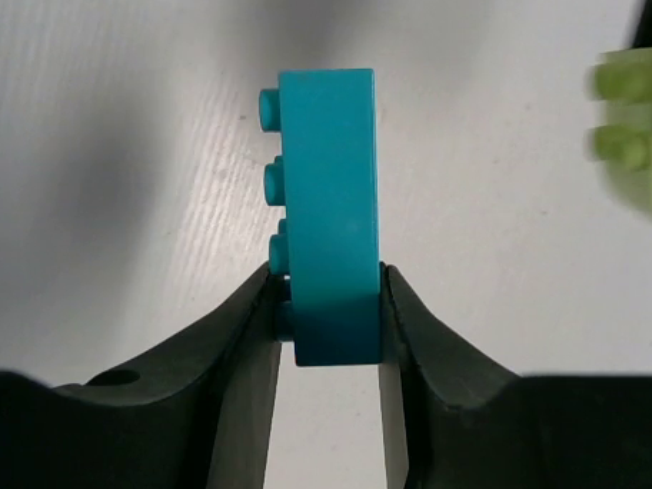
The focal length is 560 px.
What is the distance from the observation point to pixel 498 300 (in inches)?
14.24

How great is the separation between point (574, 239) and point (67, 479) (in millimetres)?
382

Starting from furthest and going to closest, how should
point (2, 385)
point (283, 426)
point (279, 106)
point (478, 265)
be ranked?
point (478, 265) → point (283, 426) → point (279, 106) → point (2, 385)

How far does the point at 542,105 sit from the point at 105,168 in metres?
0.260

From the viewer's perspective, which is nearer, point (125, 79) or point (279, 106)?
point (279, 106)

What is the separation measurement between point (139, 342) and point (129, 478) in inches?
9.65

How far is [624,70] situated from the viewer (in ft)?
0.422

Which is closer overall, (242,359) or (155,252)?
(242,359)

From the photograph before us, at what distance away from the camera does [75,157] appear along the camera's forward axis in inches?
10.25

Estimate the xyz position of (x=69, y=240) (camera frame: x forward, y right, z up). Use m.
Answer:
(0.267, -0.120, 0.002)

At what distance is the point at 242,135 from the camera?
0.933 ft

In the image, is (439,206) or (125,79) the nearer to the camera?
(125,79)

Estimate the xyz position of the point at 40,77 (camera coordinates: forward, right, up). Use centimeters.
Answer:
(24.9, -12.6, 7.4)

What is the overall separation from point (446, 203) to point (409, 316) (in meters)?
0.239

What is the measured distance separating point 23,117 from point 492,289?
278 mm

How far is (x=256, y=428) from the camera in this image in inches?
4.21

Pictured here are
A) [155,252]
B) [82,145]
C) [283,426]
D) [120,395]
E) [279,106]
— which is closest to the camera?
[120,395]

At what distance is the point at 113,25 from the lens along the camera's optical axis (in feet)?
0.835

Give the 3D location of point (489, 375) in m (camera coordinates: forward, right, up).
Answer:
(0.078, 0.023, -0.018)

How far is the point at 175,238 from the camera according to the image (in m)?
0.283

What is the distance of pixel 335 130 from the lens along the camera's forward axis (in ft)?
0.394

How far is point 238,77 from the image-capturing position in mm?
278

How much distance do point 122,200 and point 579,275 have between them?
0.982ft
